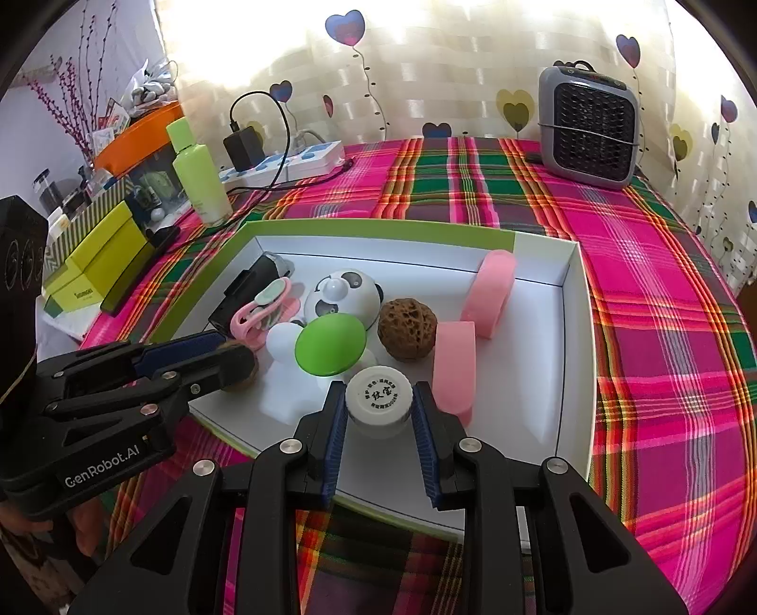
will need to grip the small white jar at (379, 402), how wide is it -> 2.6 cm
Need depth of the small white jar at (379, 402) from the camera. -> 10.7 cm
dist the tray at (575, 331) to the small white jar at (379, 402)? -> 9.8 cm
